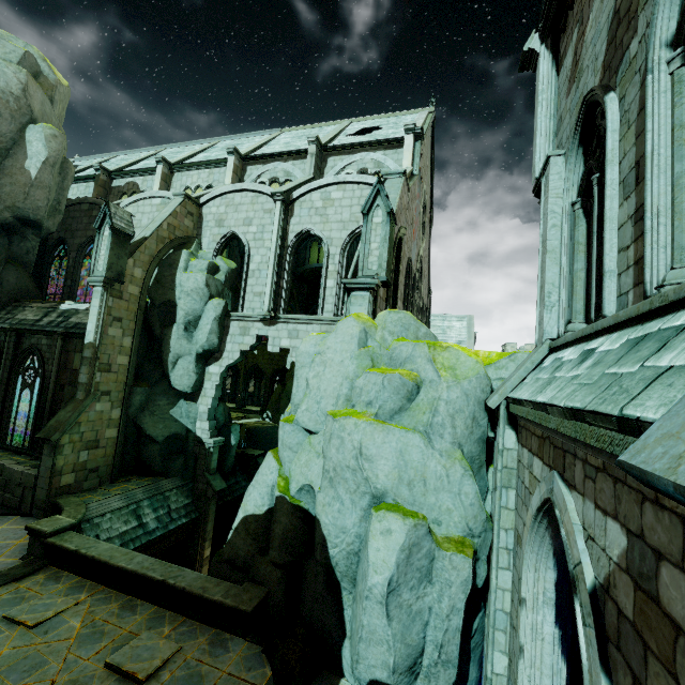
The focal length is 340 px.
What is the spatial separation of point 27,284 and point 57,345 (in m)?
7.52

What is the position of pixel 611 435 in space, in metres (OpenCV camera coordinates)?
(2.08, 0.71, 2.64)

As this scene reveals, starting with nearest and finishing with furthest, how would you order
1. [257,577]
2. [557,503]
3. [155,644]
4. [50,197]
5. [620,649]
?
1. [620,649]
2. [557,503]
3. [155,644]
4. [257,577]
5. [50,197]

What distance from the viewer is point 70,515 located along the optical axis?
1199 centimetres

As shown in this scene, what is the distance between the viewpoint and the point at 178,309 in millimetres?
17188

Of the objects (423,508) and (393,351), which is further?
(393,351)

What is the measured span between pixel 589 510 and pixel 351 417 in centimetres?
491

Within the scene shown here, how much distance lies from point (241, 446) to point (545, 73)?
26.9m

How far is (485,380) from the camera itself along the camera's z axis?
25.8 ft

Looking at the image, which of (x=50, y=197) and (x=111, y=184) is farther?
(x=111, y=184)

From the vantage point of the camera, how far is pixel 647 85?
405 centimetres

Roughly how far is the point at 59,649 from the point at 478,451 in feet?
33.3

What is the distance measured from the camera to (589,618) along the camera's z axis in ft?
10.1

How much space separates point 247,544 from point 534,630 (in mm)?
7505

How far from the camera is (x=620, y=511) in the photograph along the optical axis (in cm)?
283

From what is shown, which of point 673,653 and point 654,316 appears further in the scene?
point 654,316

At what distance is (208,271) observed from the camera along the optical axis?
18031mm

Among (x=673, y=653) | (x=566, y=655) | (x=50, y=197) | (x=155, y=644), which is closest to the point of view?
(x=673, y=653)

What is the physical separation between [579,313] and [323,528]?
7110 millimetres

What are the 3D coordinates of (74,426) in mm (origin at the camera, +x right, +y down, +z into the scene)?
(-10837, 3396, 13844)

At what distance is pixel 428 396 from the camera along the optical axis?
7844 millimetres

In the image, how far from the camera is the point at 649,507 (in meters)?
2.46

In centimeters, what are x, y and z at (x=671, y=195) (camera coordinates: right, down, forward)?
(357, -160, 371)
